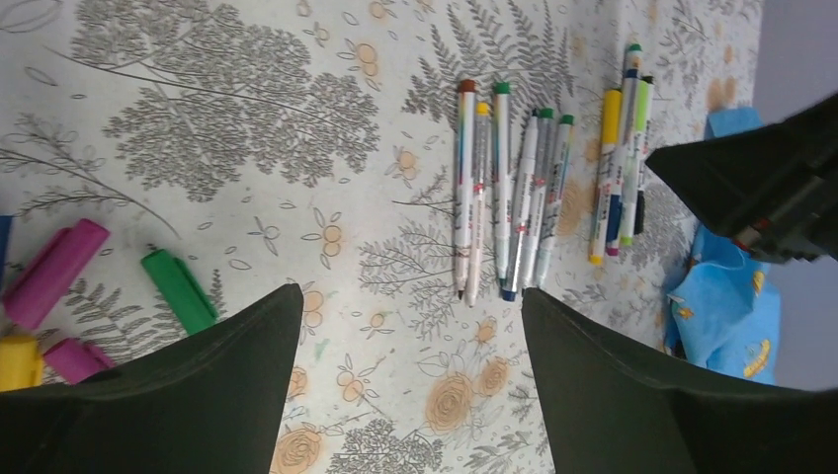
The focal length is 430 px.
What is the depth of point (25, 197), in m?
0.152
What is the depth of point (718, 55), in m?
0.459
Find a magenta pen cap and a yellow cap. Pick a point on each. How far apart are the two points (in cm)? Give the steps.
Magenta pen cap: pixel (39, 286), depth ≈ 14.9 cm
Yellow cap: pixel (612, 99), depth ≈ 33.8 cm
Gap across the image ≈ 31.7 cm
Depth gap = 33.8 - 14.9 = 18.9 cm
Total distance = √(gap across the image² + depth gap²) = √(31.7² + 18.9²) = 36.9 cm
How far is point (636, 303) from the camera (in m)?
0.419
